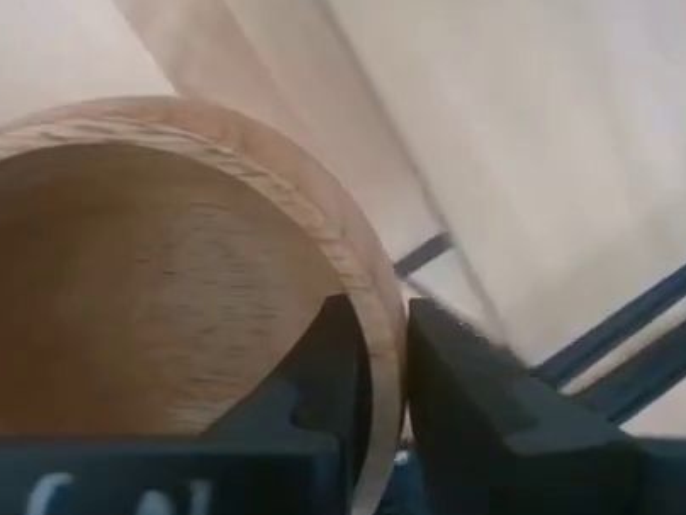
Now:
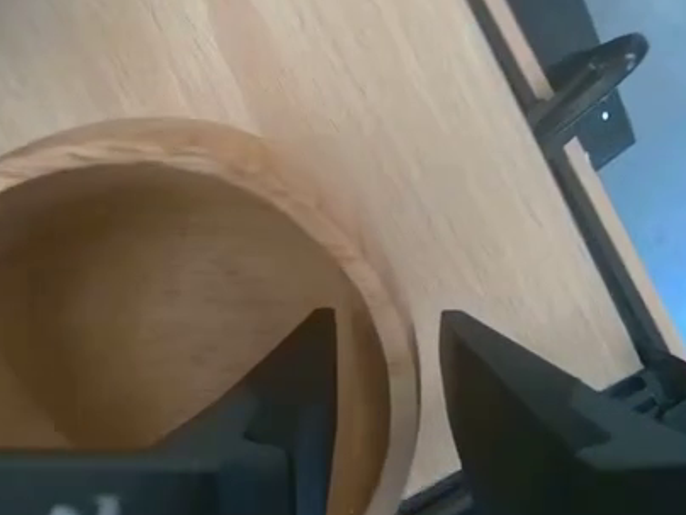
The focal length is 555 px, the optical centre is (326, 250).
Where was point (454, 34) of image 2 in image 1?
out of view
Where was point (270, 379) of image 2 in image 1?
on the gripper
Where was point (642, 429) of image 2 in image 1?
on the gripper
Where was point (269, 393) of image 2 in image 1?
on the gripper
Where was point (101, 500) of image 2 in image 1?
on the gripper
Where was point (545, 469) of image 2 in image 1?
on the gripper
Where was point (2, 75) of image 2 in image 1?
out of view
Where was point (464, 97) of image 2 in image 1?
out of view
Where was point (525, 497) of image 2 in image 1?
on the gripper
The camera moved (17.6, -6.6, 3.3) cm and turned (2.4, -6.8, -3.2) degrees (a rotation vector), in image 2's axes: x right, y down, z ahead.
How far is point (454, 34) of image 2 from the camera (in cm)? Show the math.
Same point in image 1: out of view, so can't triangulate
Depth by eye ≈ 13.7 cm
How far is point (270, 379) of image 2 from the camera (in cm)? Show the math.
Same point in image 1: it moves with the camera, so can't triangulate
Depth by eye ≈ 7.3 cm
